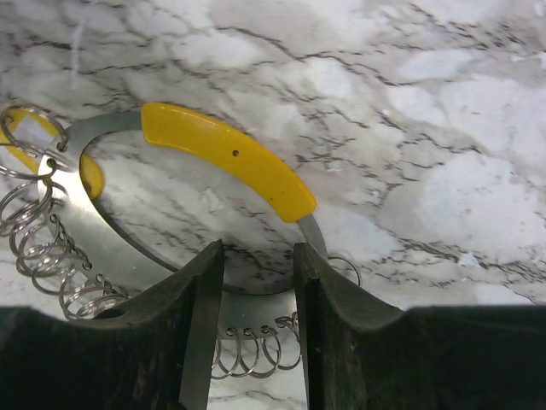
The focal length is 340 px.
Operator: How far does the surface at x=438, y=268 lie from the point of view of this shot? I need it in centimeters. Answer in JSON.
Robot: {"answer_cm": 15.8}
Operator: How far does the curved yellow plastic segment at x=226, y=166 lie from the point of view of this shot? I need it in centimeters. Answer in JSON.
Robot: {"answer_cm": 14.2}
Operator: How far does the surface at x=212, y=172 lie from the point of view of this shot? I need it in centimeters. Answer in JSON.
Robot: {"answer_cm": 14.5}
Operator: How far does the surface at x=26, y=175 lie from the point of view of this shot? I need it in centimeters. Answer in JSON.
Robot: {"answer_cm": 14.3}
Operator: How far does the surface at x=2, y=90 lie from the point of view of this shot? I need it in centimeters. Answer in JSON.
Robot: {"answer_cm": 13.5}
Operator: How far does the surface at x=416, y=23 lie from the point of view of this shot? I need it in centimeters. Answer in JSON.
Robot: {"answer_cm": 13.4}
Operator: Please estimate how far the curved yellow plastic segment at x=226, y=166 lies from the surface at x=361, y=82. I need it in centimeters. Answer in JSON.
Robot: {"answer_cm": 6.6}
Operator: Say the depth of the surface at x=373, y=83. I need it in centimeters. Answer in JSON.
Robot: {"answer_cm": 13.9}
